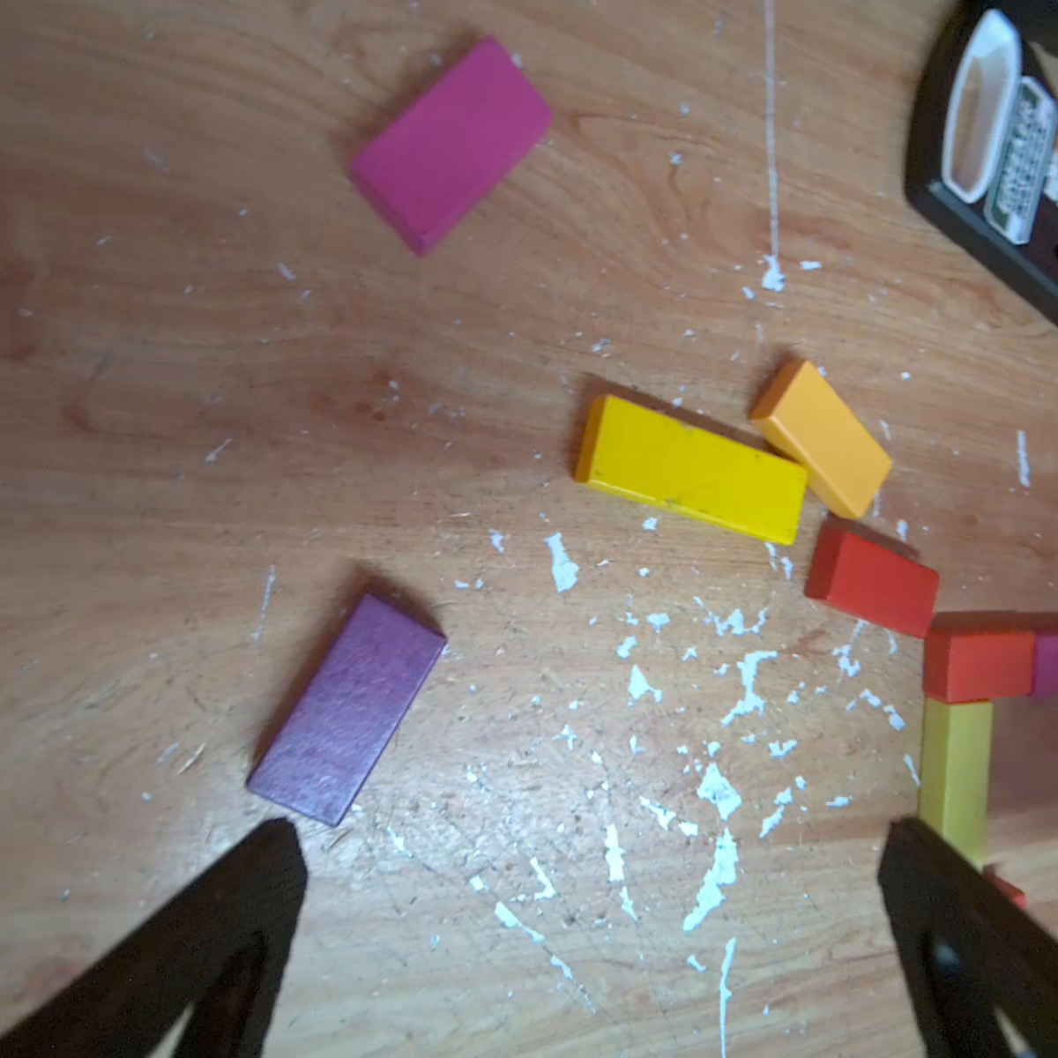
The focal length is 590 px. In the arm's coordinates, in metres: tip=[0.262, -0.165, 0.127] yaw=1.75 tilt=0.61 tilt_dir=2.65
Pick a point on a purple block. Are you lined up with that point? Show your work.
Purple block: pixel (310, 773)
Where the gripper would land, going straight down: (454, 674)
Offset right in the picture ~ -0.043 m
Offset up in the picture ~ -0.019 m
Picture right, in the arm's axes = (cos(yaw), sin(yaw)) = (cos(1.75), sin(1.75)) = (-0.178, 0.984)
Picture up, in the arm's axes = (-sin(yaw), cos(yaw)) = (-0.984, -0.178)
Move = offset right * picture right + offset up * picture up = -0.043 * (-0.178, 0.984) + (-0.019) * (-0.984, -0.178) = (0.026, -0.039) m
New position = tip + move = (0.262, -0.165) + (0.026, -0.039) = (0.288, -0.204) m
Length of the move = sqrt(0.026**2 + (-0.039)**2) = 0.047 m
Lined up (within 0.02 m)? 0.047 >= 0.02, so no
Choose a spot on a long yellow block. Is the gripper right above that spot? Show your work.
Long yellow block: pixel (957, 725)
Where the gripper would land, going straight down: (454, 674)
Offset right in the picture ~ 0.224 m
Offset up in the picture ~ -0.042 m
Picture right, in the arm's axes = (cos(yaw), sin(yaw)) = (cos(1.75), sin(1.75)) = (-0.178, 0.984)
Picture up, in the arm's axes = (-sin(yaw), cos(yaw)) = (-0.984, -0.178)
Move = offset right * picture right + offset up * picture up = 0.224 * (-0.178, 0.984) + (-0.042) * (-0.984, -0.178) = (0.001, 0.228) m
New position = tip + move = (0.262, -0.165) + (0.001, 0.228) = (0.263, 0.063) m
Length of the move = sqrt(0.001**2 + 0.228**2) = 0.228 m
Lined up (within 0.02 m)? 0.228 >= 0.02, so no
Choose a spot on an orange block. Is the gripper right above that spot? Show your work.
Orange block: pixel (980, 663)
Where the gripper would land, going straight down: (454, 674)
Offset right in the picture ~ 0.238 m
Offset up in the picture ~ -0.017 m
Picture right, in the arm's axes = (cos(yaw), sin(yaw)) = (cos(1.75), sin(1.75)) = (-0.178, 0.984)
Picture up, in the arm's axes = (-sin(yaw), cos(yaw)) = (-0.984, -0.178)
Move = offset right * picture right + offset up * picture up = 0.238 * (-0.178, 0.984) + (-0.017) * (-0.984, -0.178) = (-0.026, 0.237) m
New position = tip + move = (0.262, -0.165) + (-0.026, 0.237) = (0.236, 0.072) m
Length of the move = sqrt((-0.026)**2 + 0.237**2) = 0.238 m
Lined up (within 0.02 m)? 0.238 >= 0.02, so no
